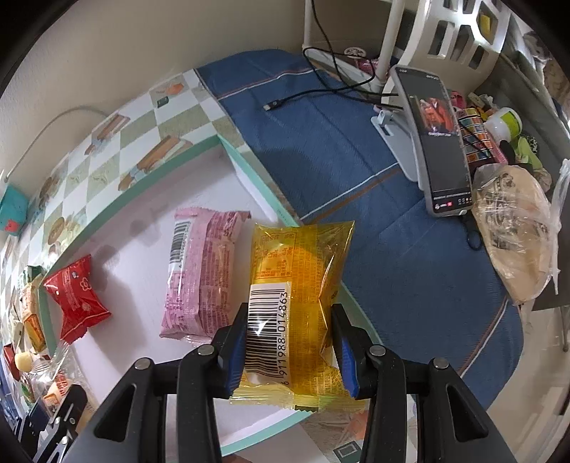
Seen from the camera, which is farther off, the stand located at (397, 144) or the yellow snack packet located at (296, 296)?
The stand

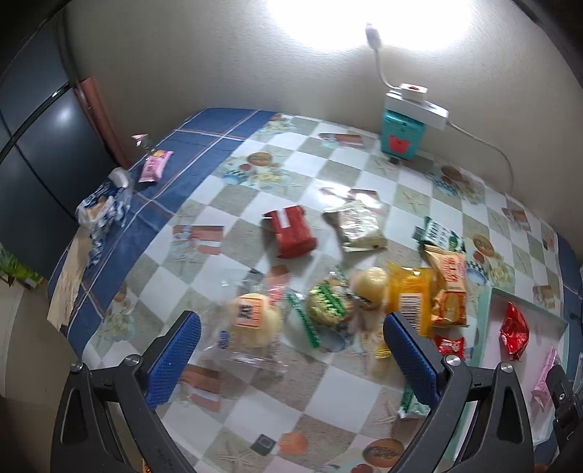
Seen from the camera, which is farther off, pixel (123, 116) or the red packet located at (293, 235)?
Pixel (123, 116)

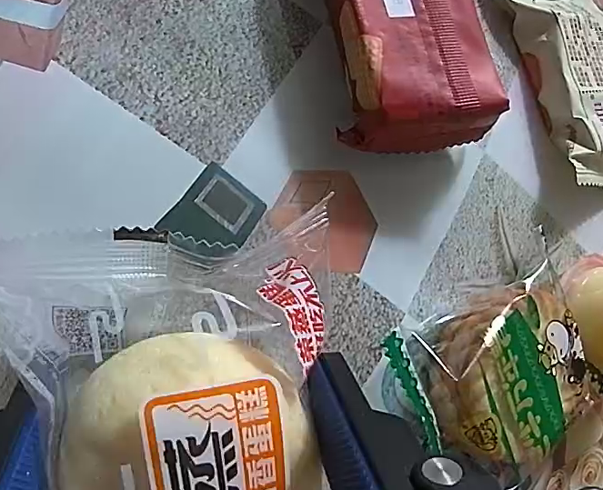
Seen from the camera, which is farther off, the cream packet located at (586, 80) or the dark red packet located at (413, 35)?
The cream packet

